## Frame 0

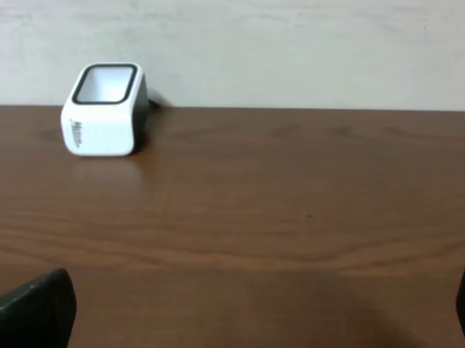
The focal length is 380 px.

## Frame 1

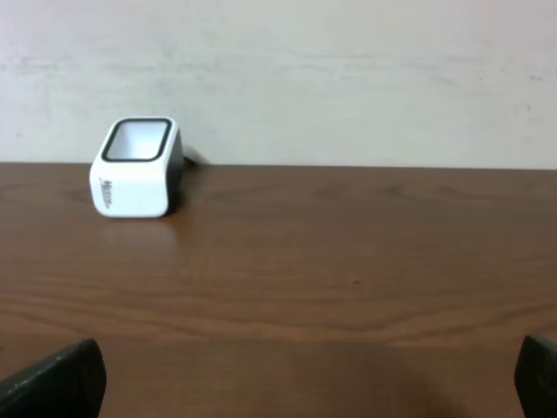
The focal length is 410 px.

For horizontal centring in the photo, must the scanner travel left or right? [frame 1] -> right
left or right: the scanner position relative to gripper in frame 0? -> left
